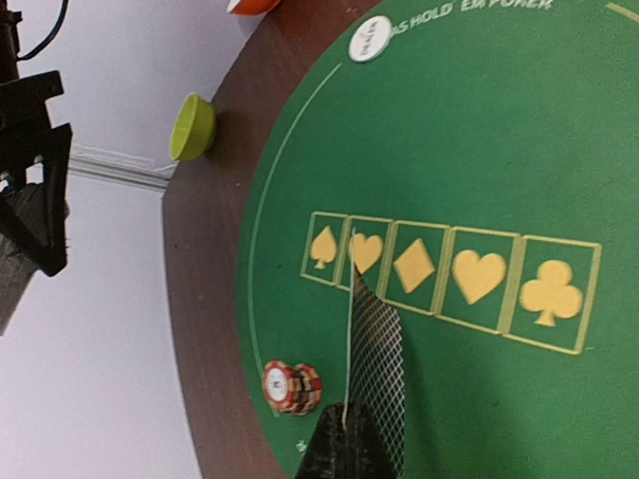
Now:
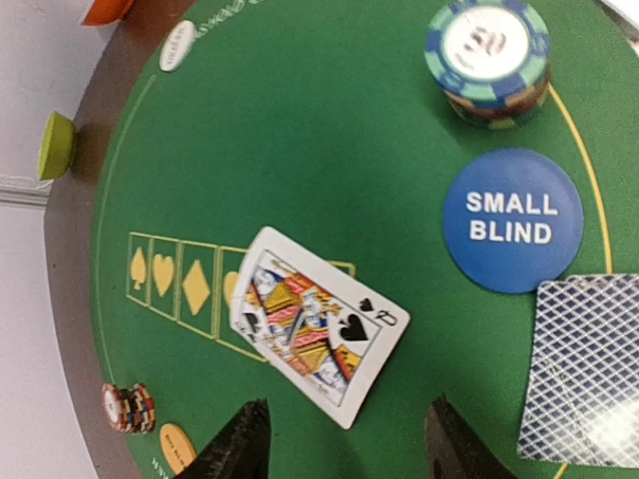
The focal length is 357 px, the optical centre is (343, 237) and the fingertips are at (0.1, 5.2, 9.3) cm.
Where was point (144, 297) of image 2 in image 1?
[330, 276]
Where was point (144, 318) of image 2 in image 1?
[326, 297]
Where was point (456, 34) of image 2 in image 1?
out of view
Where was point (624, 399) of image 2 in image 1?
out of view
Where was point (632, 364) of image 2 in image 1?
out of view
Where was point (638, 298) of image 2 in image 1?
out of view
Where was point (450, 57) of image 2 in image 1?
out of view
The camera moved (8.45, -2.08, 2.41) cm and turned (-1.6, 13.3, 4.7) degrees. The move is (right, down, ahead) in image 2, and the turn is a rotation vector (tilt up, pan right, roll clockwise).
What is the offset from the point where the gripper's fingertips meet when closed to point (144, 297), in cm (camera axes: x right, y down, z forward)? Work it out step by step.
Match in image 1: (330, 276)
Lens distortion: too large to triangulate
Depth by eye ≈ 24.9 cm
Right of the camera ≈ -15.7 cm
Down from the camera ≈ 4.8 cm
Offset = (right, down, depth) - fingertips = (-15.7, 4.8, 24.9) - (0.1, 5.2, 9.3) = (-15.8, -0.4, 15.6) cm
Between the fingers? no
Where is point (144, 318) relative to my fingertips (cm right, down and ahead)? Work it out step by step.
Match in image 1: (326, 297)
Lens distortion: too large to triangulate
Depth by eye ≈ 24.8 cm
Right of the camera ≈ -15.8 cm
Down from the camera ≈ 6.5 cm
Offset = (right, down, depth) - fingertips = (-15.8, 6.5, 24.8) - (0.1, 5.2, 9.3) = (-15.9, 1.3, 15.5) cm
Between the fingers? no
